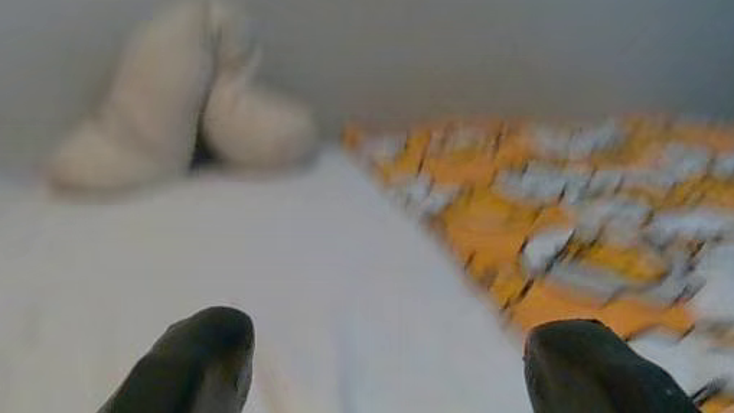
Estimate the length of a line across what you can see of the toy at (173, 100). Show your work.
Real size ≈ 25.3 cm
Opposite edges: (160, 14), (184, 169)
Size in pixels = √((184 − 160)² + (169 − 14)²) = 157 px
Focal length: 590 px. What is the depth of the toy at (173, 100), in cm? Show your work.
Depth = focal length × real size / size in pixels = 590 × 25.3 / 157 = 95.1 cm
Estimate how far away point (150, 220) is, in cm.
83.5
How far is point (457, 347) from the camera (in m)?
0.524
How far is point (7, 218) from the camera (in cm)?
86.7
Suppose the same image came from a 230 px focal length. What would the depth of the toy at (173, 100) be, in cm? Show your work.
Depth = focal length × real size / size in pixels = 230 × 25.3 / 157 = 37.1 cm
